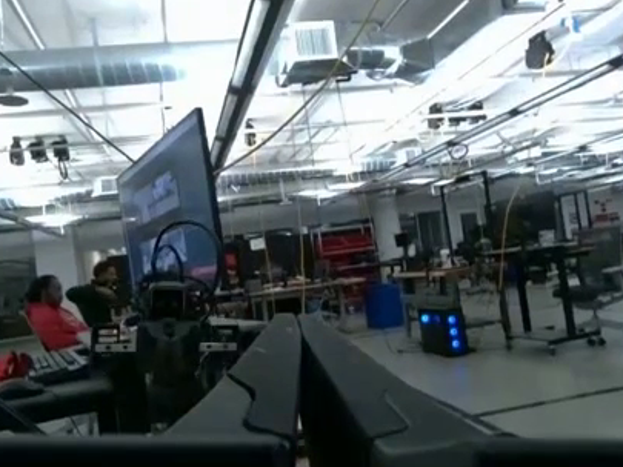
1. Camera distance of pixel (83,188), in cm? No need to be exact.
approximately 537 cm
2. At what distance from the camera does pixel (334,398) appear, in cm? No need to be exact.
approximately 7 cm
3. Is pixel (5,397) further back in the scene than pixel (108,235)? Reply YES or NO.
NO
4. Give me the direct distance from pixel (619,312) to pixel (108,235). Answer in cm. No need to be exact.
approximately 574 cm
5. If you measured straight from pixel (5,397) to pixel (334,398) with a ruler, what would you get, in cm? No need to be exact.
approximately 121 cm
6. Along the viewing direction, how far away is pixel (619,312), in cm? No need to be exact.
approximately 586 cm
